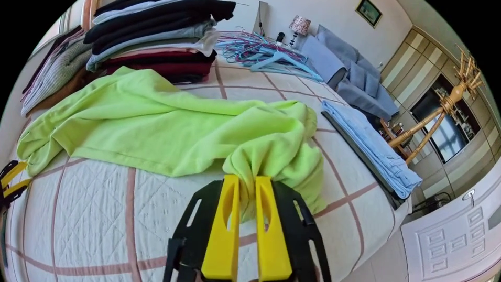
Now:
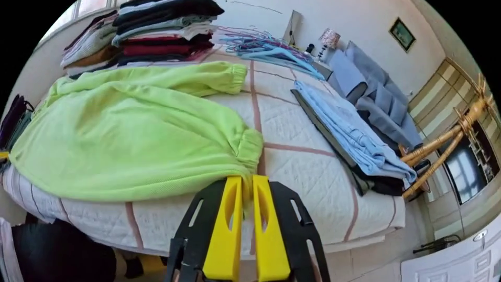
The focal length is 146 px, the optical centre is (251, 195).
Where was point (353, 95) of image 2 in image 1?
[334, 80]
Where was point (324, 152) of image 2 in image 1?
[372, 184]
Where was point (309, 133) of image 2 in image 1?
[360, 169]
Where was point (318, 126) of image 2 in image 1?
[363, 158]
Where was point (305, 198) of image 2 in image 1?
[376, 229]
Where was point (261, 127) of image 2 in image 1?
[340, 178]
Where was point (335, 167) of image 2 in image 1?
[381, 195]
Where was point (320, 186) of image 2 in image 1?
[380, 216]
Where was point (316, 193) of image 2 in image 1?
[379, 222]
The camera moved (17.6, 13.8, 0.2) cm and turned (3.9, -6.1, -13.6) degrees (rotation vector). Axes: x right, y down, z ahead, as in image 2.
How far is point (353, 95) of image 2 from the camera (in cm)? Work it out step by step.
Match in image 1: (334, 80)
Lens distortion: too large to triangulate
Depth ≈ 101.1 cm
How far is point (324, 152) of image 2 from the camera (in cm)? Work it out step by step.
Match in image 1: (372, 184)
Lens distortion: too large to triangulate
Depth ≈ 23.6 cm
